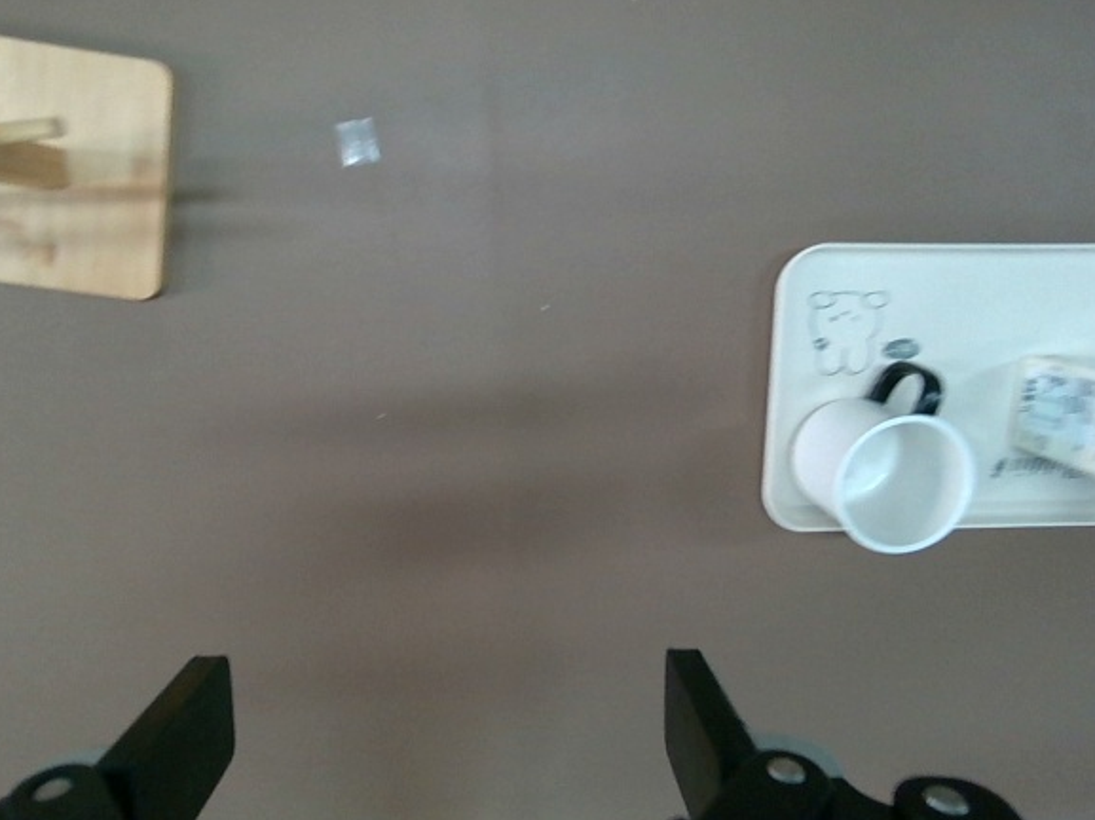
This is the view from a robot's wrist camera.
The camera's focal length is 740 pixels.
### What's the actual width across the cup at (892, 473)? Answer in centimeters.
approximately 10.0 cm

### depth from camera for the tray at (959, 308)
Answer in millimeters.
approximately 549 mm

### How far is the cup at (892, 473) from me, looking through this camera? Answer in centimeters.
approximately 57.2 cm

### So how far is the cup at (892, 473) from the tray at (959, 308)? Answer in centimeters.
approximately 13.4 cm

